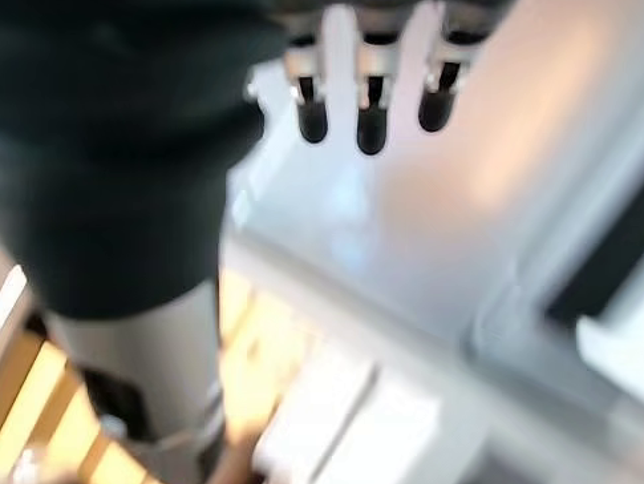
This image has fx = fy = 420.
Which lies at the greater depth: the spot at pixel 280,16 or the spot at pixel 98,374?
=> The spot at pixel 98,374.
Which lies at the greater depth: the spot at pixel 67,258 or the spot at pixel 126,392?
=> The spot at pixel 126,392.
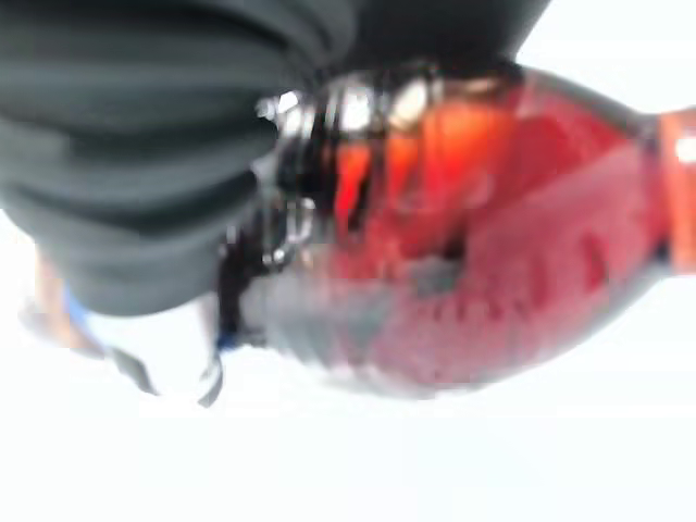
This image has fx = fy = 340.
Which lies at the greater depth: the spot at pixel 249,246 or the spot at pixel 64,263?
=> The spot at pixel 249,246.
Which lies at the greater depth: the spot at pixel 111,306 or the spot at pixel 224,321?
=> The spot at pixel 224,321.
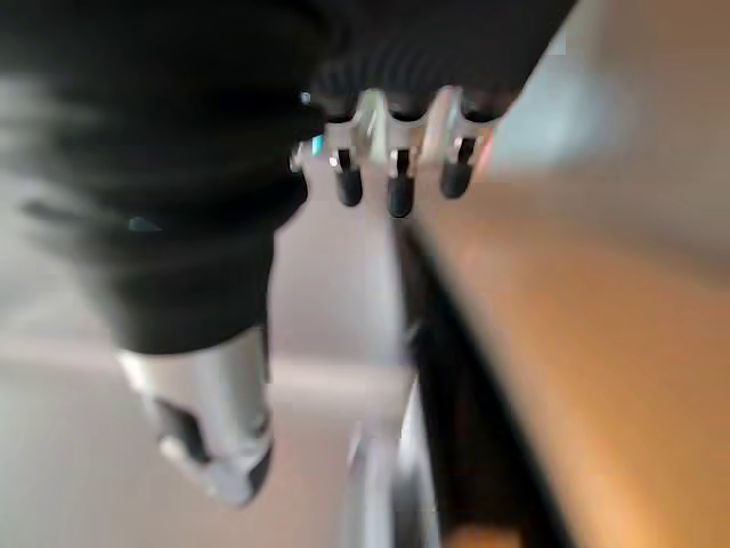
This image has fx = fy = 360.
Which lies at the greater depth: the spot at pixel 518,306 or the spot at pixel 107,113?
=> The spot at pixel 518,306.
Which lies at the greater depth: the spot at pixel 163,190 or the spot at pixel 162,391?
=> The spot at pixel 162,391.
